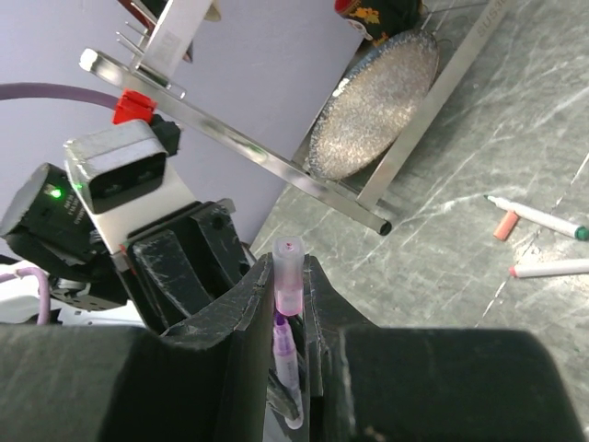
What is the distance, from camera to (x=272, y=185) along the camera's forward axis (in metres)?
0.81

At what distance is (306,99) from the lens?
77.3cm

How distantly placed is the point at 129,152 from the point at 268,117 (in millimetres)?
609

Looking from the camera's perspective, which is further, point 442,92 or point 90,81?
point 90,81

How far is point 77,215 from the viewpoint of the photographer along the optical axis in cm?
23.9

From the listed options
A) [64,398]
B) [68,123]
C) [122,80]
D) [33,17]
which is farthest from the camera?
[68,123]

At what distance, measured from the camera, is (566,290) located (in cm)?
32.9

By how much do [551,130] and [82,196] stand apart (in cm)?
45.0

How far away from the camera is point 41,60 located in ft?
1.89

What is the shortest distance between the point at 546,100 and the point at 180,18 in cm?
40.4

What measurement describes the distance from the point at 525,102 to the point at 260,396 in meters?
0.47

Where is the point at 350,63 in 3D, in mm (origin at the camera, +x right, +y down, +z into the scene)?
(94, -299, 691)

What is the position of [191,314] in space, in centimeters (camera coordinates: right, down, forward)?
(-5.9, 5.2, 19.6)

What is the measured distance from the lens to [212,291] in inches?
8.72

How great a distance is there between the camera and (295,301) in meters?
0.15

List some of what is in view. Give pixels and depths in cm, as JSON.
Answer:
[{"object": "translucent pink-purple cap", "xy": [288, 282], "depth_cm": 14.2}, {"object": "red cap", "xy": [504, 225], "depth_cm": 38.6}]

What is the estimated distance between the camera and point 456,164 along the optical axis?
47.4 centimetres
